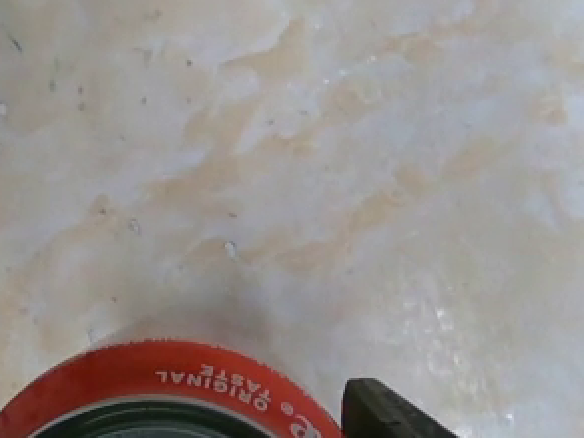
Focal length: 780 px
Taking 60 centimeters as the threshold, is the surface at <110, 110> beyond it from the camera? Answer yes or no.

No

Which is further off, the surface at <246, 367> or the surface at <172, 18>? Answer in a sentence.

The surface at <172, 18> is farther.

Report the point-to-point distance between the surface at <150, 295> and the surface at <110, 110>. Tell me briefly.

Somewhere around 5.8 centimeters.

